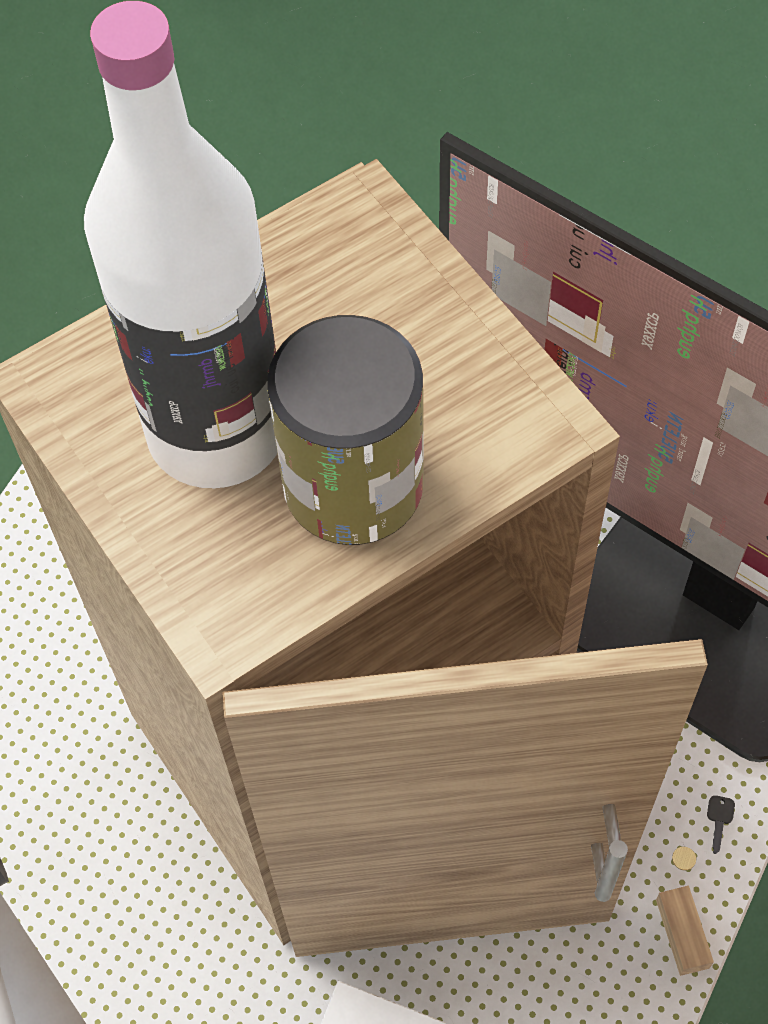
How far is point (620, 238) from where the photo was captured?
3.550 ft

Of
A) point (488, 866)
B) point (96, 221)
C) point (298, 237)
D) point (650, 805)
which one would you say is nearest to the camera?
point (96, 221)

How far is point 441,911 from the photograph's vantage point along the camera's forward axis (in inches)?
48.41

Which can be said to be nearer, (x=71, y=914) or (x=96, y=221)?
(x=96, y=221)

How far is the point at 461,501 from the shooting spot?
2.941 ft

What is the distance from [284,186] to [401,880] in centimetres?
148.3

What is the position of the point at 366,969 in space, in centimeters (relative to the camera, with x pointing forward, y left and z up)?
(130.2, 1.3, -34.9)

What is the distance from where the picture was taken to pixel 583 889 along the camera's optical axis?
1218 mm

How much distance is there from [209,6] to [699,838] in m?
1.701

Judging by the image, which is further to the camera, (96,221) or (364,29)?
(364,29)

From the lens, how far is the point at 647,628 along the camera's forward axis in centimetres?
141.6

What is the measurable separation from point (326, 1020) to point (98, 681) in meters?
0.347

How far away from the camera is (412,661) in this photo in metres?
1.128

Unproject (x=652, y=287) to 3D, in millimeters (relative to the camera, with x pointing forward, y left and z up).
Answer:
(1099, -173, 145)

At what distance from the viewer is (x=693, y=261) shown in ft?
7.746

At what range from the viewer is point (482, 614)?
1.142 metres

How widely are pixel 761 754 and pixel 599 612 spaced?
0.175 meters
